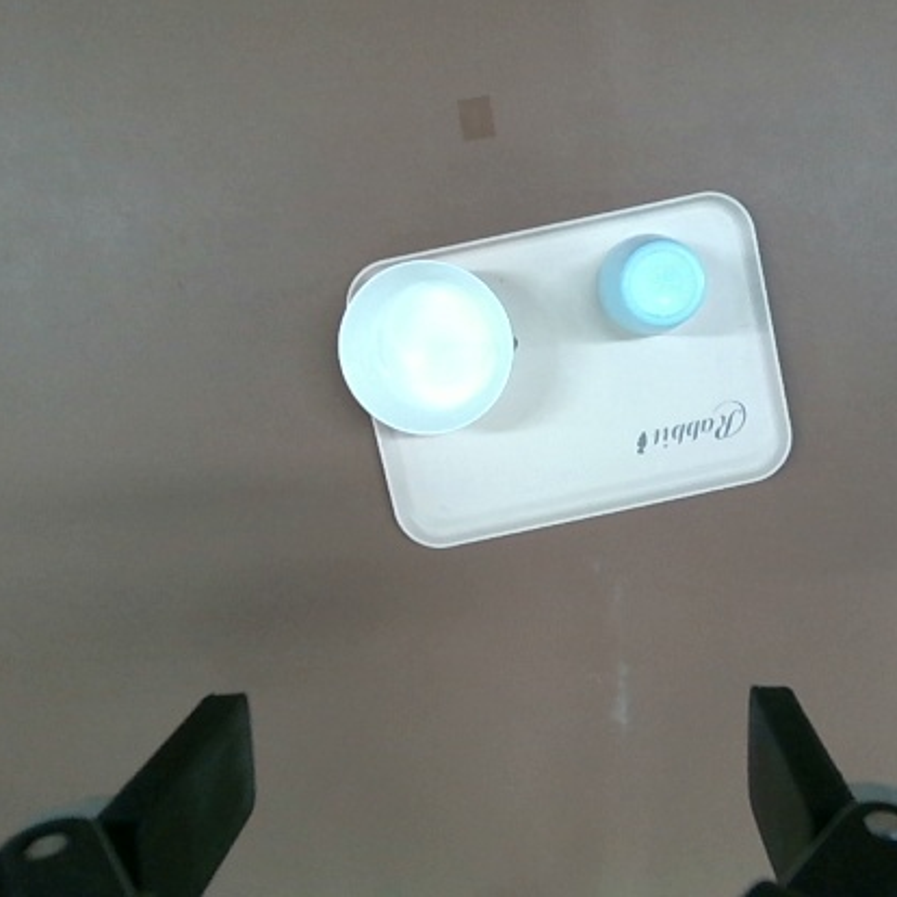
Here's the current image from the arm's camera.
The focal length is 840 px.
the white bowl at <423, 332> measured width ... 11.8 centimeters.
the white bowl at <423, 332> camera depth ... 60.9 centimeters.
